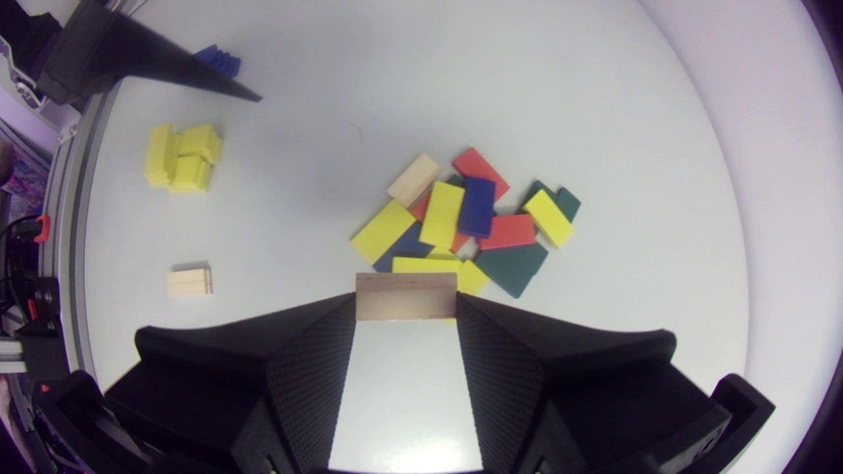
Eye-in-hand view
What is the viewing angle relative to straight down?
12 degrees
